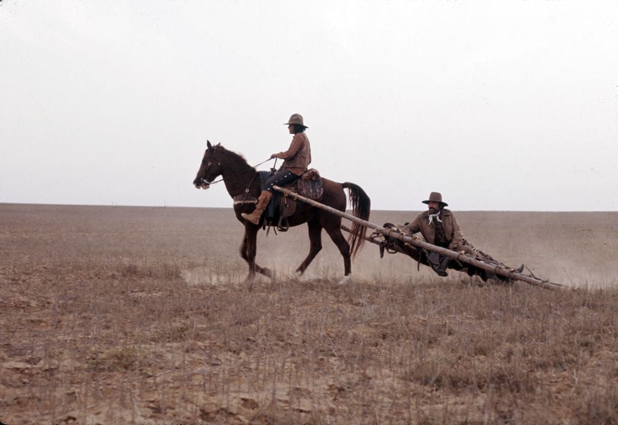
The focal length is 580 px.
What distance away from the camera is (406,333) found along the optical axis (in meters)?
5.95

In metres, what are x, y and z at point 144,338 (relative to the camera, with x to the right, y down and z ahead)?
(-1.60, 1.23, 5.67)

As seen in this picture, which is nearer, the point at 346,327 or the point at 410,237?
the point at 346,327

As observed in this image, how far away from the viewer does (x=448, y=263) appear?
9.05 meters

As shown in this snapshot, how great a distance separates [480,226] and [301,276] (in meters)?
31.2

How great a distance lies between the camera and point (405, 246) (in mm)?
9336

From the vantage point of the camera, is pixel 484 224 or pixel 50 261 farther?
pixel 484 224

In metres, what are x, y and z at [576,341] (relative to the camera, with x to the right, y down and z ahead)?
(2.53, 1.22, 5.47)

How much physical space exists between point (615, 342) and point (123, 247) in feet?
55.6

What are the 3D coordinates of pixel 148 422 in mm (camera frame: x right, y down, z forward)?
(-1041, 1359, 3766)

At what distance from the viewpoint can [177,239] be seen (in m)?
26.4

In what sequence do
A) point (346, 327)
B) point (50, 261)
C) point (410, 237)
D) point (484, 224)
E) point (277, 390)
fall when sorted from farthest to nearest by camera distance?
point (484, 224) → point (50, 261) → point (410, 237) → point (346, 327) → point (277, 390)

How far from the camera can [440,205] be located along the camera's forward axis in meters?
9.27

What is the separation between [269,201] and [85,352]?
189 inches

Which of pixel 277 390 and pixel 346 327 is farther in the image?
pixel 346 327

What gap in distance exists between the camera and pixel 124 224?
131 feet

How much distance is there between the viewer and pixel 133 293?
822 centimetres

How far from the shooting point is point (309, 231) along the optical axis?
10.6m

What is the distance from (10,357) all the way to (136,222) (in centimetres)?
4134

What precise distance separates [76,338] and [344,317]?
287cm

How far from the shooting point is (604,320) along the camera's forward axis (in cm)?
624

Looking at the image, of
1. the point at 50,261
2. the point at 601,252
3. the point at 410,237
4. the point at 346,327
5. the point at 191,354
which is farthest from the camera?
the point at 601,252

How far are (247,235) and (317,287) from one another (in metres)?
1.67
